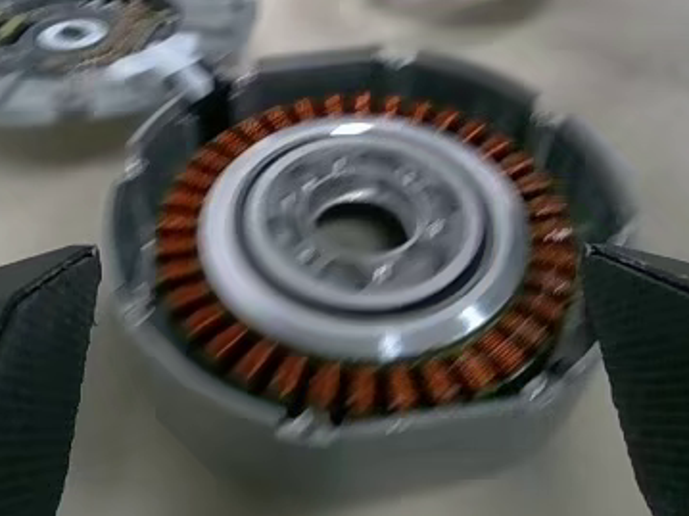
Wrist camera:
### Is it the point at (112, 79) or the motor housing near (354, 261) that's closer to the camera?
the motor housing near (354, 261)

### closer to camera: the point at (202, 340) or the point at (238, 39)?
the point at (202, 340)

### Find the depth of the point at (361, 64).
approximately 0.159 meters

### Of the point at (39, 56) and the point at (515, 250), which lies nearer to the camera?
the point at (515, 250)

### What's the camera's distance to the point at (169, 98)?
approximately 0.147 meters

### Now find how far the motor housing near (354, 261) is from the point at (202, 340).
approximately 0.028 meters

